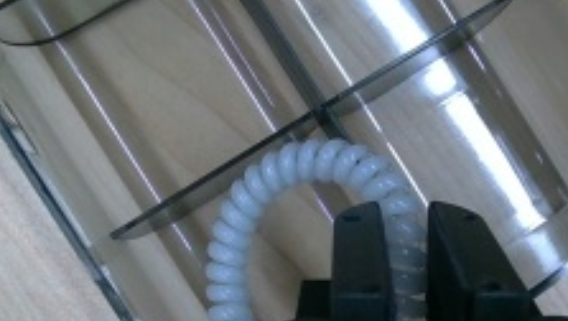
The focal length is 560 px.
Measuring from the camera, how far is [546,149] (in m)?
0.161

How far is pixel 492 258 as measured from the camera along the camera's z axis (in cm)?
7.7

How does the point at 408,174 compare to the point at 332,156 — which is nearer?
the point at 332,156

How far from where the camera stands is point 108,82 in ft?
0.539

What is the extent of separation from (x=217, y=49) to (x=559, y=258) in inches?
4.26

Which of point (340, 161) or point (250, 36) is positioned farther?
point (250, 36)

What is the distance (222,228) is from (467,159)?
8.4cm

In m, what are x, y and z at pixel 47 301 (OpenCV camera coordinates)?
(-0.064, 0.039, 0.157)

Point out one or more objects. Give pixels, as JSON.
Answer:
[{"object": "white coil", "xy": [258, 230]}]

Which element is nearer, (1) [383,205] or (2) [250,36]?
(1) [383,205]

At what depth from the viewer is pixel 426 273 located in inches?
3.91

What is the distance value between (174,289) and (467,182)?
0.295 feet

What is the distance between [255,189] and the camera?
0.111 meters

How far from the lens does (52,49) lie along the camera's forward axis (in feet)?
0.542

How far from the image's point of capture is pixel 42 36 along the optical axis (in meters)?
0.160

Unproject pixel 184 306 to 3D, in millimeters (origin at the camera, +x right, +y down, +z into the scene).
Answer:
(-27, 41, 156)

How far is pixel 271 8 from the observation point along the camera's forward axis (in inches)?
6.58
